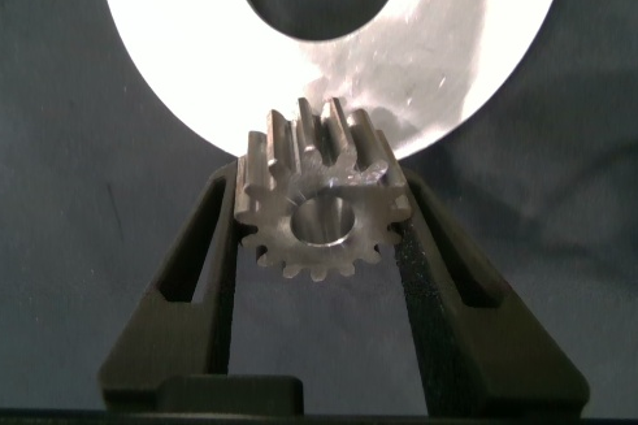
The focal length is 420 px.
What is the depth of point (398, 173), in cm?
9.8
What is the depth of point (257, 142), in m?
0.112
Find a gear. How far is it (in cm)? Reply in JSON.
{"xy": [322, 185], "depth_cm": 9.5}
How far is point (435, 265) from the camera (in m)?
0.085
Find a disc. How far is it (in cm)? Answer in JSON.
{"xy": [417, 68], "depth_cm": 13.7}
